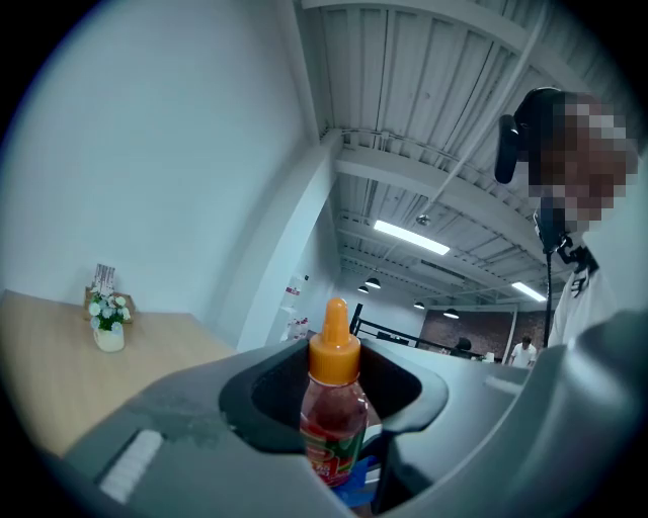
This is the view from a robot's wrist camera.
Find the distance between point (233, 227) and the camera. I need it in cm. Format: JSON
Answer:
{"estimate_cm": 93.2}
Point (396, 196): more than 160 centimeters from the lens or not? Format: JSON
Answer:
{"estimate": true}
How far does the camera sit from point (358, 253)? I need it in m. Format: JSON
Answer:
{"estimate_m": 4.688}
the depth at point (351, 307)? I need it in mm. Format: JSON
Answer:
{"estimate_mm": 4930}
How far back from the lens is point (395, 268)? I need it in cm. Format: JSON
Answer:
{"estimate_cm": 439.8}
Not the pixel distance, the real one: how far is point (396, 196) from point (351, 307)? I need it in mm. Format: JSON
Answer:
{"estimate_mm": 3748}
